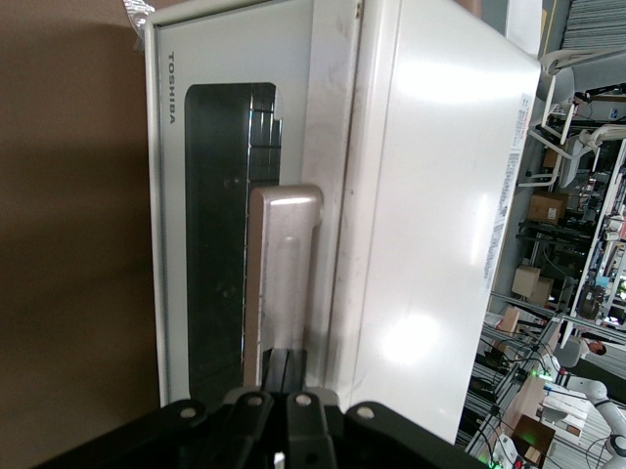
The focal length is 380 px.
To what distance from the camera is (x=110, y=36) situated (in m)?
0.25

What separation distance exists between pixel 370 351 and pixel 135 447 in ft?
0.37

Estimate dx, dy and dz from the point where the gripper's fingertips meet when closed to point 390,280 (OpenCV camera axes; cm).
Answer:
(4.4, -3.2, 2.0)

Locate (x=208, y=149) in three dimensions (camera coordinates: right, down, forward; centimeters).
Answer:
(-6.1, -4.8, 21.1)

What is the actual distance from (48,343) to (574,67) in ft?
6.61

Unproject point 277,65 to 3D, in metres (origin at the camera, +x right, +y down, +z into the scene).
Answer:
(-0.017, -0.073, 0.162)

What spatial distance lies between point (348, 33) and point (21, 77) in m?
0.21

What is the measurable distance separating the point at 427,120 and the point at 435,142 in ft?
0.05

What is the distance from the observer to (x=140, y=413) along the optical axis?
33.3cm

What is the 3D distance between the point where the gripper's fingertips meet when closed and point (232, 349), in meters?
0.08

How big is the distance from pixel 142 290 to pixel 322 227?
220 mm

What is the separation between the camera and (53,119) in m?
0.24

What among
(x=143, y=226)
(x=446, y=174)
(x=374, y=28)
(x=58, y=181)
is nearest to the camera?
(x=374, y=28)

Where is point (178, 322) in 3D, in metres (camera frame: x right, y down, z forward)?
(-0.101, 0.064, 0.272)

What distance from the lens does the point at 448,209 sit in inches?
7.96

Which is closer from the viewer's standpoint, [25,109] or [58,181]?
[25,109]

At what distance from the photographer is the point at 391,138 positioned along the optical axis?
0.15m

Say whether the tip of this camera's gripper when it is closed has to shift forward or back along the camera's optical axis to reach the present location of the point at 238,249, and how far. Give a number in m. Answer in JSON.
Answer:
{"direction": "forward", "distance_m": 0.050}

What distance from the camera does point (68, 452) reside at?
0.09m

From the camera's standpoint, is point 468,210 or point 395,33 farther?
point 468,210

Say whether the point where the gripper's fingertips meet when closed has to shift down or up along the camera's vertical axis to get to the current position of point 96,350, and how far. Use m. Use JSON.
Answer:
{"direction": "down", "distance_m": 0.037}

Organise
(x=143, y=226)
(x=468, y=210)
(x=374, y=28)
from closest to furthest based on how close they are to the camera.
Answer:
(x=374, y=28)
(x=468, y=210)
(x=143, y=226)

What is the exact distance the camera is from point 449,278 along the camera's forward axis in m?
0.23

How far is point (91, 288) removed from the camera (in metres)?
0.28

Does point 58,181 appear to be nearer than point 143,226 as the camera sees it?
Yes

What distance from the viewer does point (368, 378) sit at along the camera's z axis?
0.18m

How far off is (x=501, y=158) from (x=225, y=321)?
0.20 m
